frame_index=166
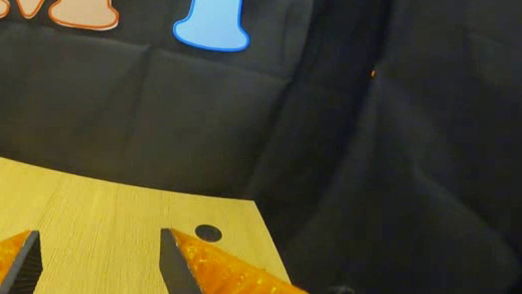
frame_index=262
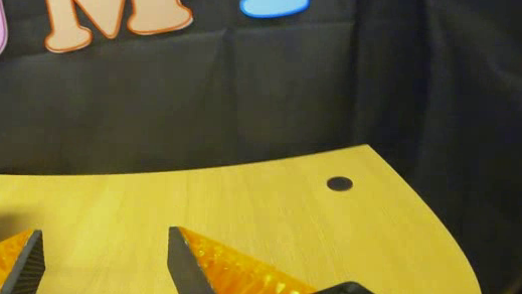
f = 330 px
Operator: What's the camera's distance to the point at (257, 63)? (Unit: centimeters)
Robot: approximately 72.2 cm
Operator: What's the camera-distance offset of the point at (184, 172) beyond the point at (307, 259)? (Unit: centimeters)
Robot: approximately 23.8 cm
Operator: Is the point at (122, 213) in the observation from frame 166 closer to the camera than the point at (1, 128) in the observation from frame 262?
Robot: yes
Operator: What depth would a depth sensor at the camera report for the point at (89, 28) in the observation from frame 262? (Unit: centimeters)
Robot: approximately 60.6 cm
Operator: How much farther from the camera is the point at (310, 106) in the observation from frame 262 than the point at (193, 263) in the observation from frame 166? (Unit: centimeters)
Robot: 66.3 cm
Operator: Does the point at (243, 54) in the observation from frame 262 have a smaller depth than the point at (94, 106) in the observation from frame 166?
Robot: no
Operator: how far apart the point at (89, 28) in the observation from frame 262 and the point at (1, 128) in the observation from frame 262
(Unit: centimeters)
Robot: approximately 38.1 cm
